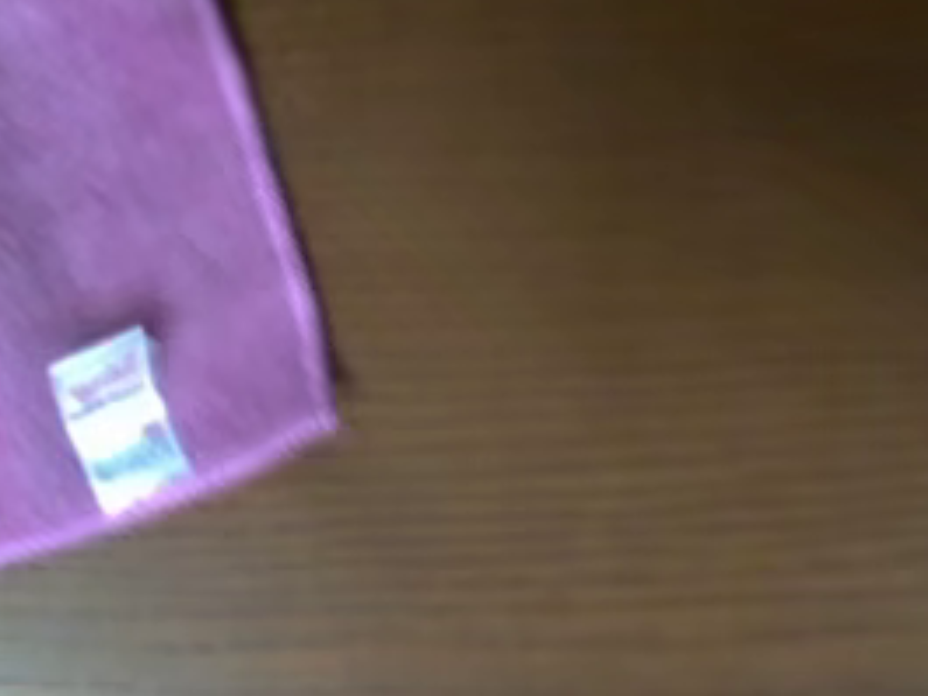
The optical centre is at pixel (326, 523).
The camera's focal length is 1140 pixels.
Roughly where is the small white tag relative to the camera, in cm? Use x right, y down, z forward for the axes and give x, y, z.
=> (-4.6, -3.1, 24.0)
